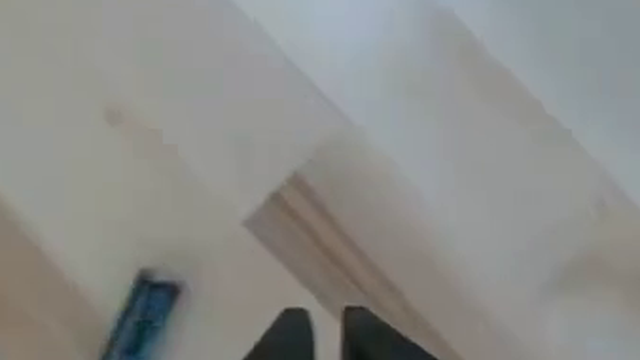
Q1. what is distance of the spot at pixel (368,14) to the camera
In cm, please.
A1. About 18.8 cm from the camera.

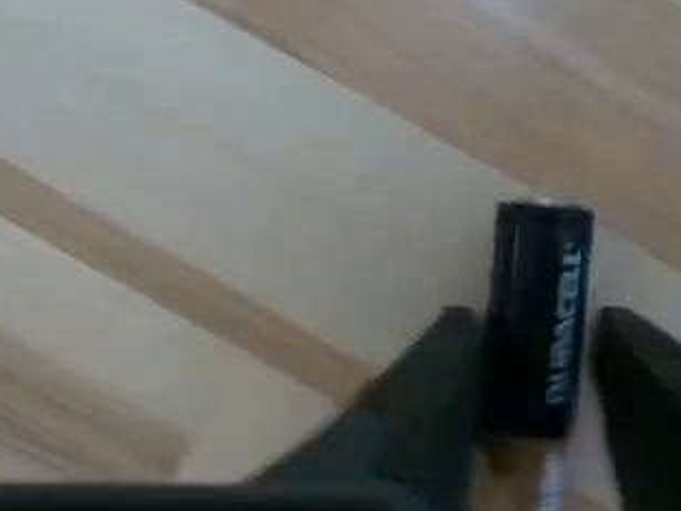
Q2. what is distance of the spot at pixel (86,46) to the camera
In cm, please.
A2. About 9.6 cm from the camera.

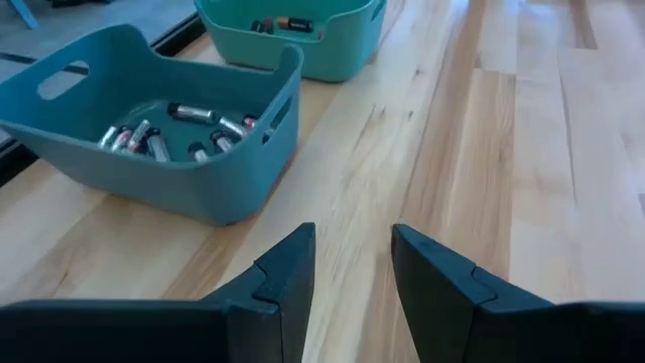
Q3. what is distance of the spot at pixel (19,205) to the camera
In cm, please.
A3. About 26.2 cm from the camera.

